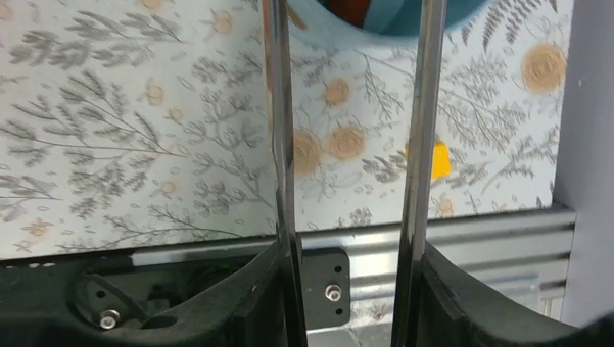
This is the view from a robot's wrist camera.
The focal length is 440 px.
Q1. The spot at (298,98) — depth in cm?
A1. Somewhere near 33.3 centimetres.

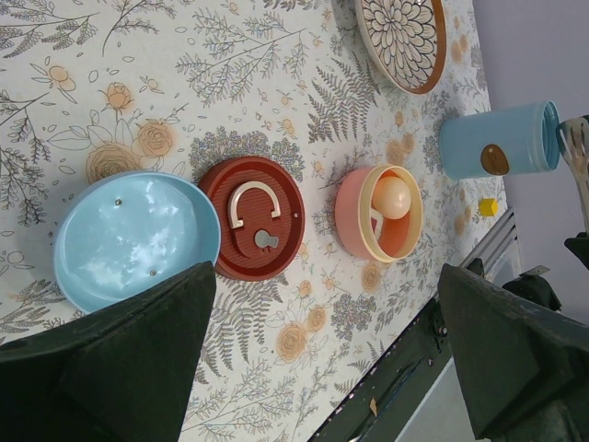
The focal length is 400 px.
Q2. The spot at (85,318) — depth in cm?
A2. Somewhere near 9.7 centimetres.

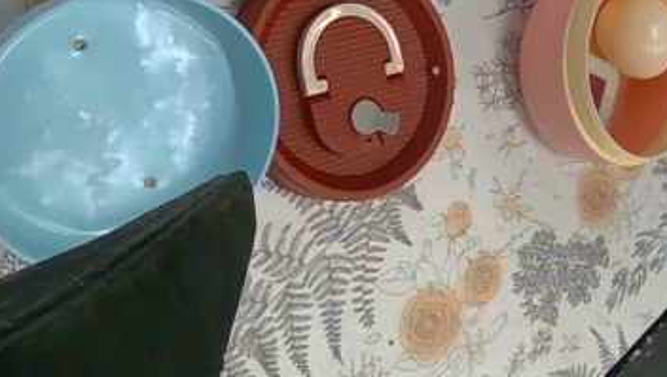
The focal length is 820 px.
Q3. The spot at (264,233) — depth in cm?
A3. Somewhere near 38.4 centimetres.

